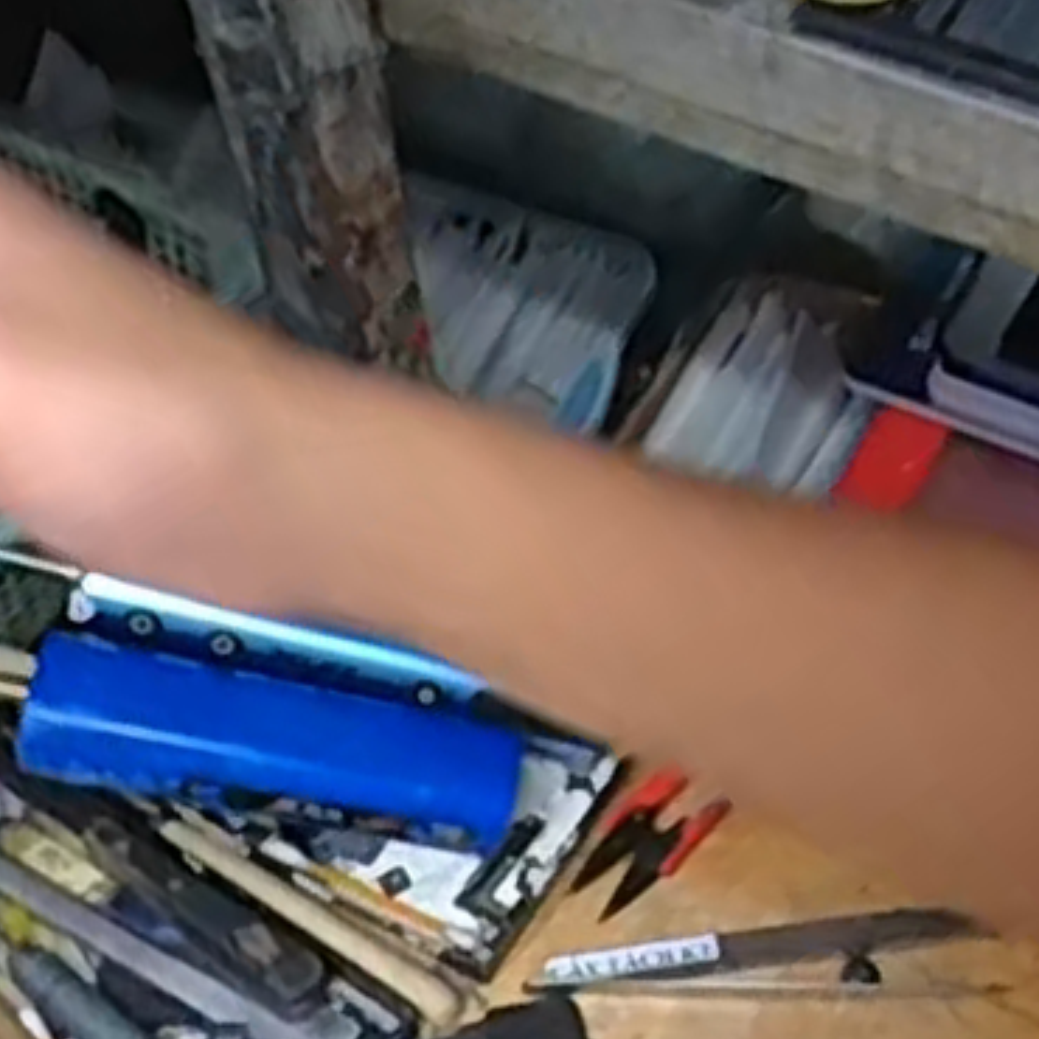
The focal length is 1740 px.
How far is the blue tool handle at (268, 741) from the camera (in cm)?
48.1
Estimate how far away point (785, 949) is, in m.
0.49
